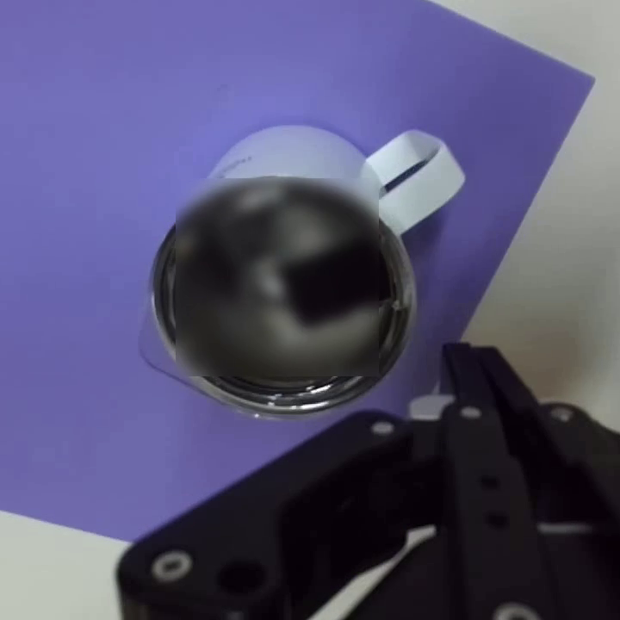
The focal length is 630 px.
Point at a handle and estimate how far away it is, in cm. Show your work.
Pixel: (413, 182)
Opposite edges: (380, 199), (449, 150)
Size in the image = √((449 − 380)² + (199 − 150)²) = 85 px
Actual size ≈ 2.8 cm
Distance = focal length × actual size ÷ size in the image = 630 × 2.8 ÷ 85 = 20.8 cm
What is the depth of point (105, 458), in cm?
35.4
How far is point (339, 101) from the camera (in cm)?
27.6
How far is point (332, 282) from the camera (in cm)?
20.9
